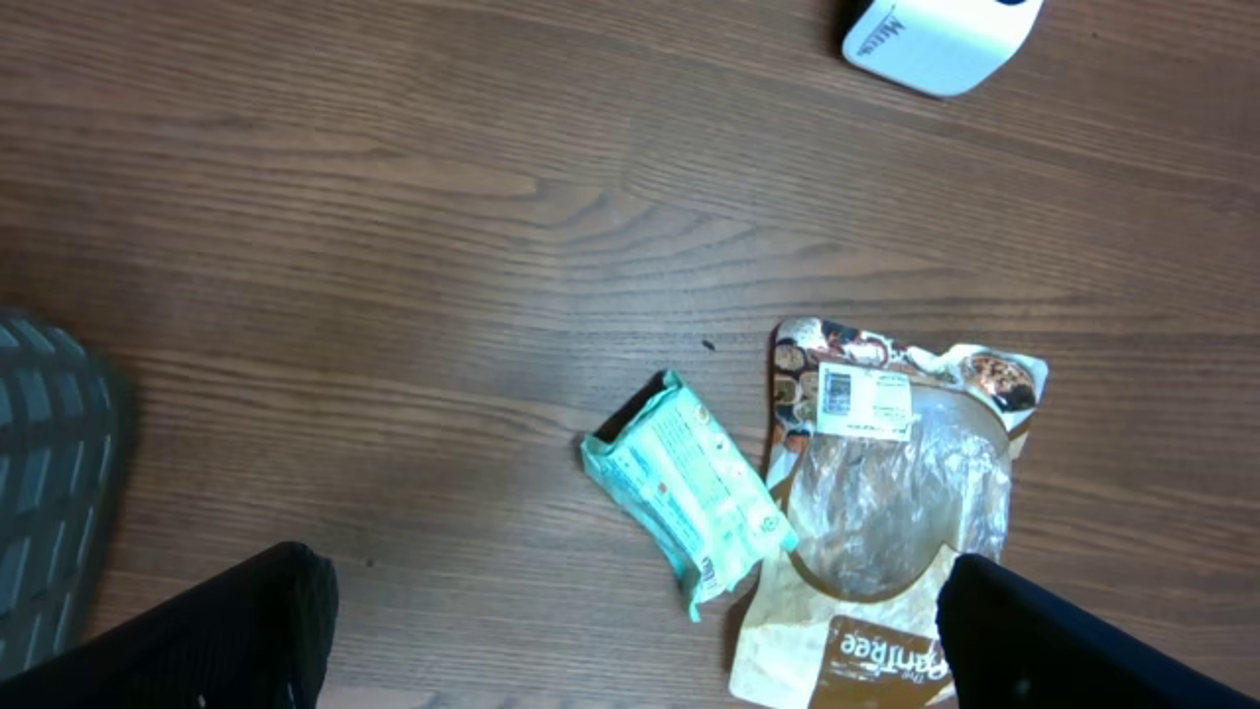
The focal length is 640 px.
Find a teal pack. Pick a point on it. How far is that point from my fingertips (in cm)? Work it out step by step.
Where the fingertips would meet: pixel (627, 583), depth ~ 9.5 cm
Teal pack: pixel (676, 473), depth ~ 33.9 cm
Forward = object depth - fingertip depth = 33.9 - 9.5 = 24.4 cm
Right of the fingertips ~ 2.3 cm
Down from the fingertips ~ 2.8 cm
Straight-line distance = sqrt(forward**2 + right**2 + down**2) = sqrt(24.4**2 + 2.3**2 + 2.8**2) = 24.7 cm
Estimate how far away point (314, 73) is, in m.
0.33
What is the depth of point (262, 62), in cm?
32.8
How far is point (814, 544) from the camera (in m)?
0.36
